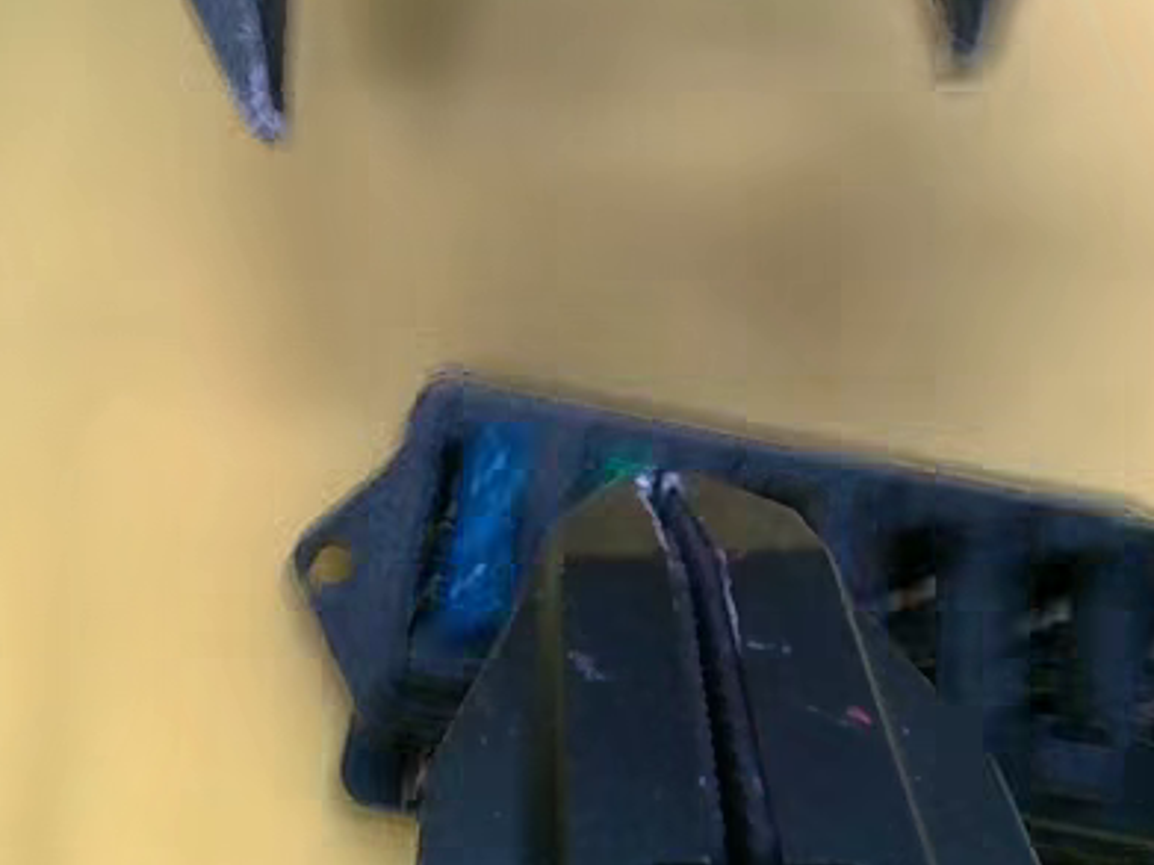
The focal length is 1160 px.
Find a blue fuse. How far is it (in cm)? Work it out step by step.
Location: (476, 583)
Edges: (463, 641), (507, 427)
Apparent span = sqrt((507 - 463)^2 + (641 - 427)^2) = 218 px
Real span: about 2.3 cm
Distance = focal length * real span / apparent span = 1160 * 2.3 / 218 = 12.2 cm
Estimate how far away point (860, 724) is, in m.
0.064
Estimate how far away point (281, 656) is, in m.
0.133
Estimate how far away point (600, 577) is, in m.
0.073
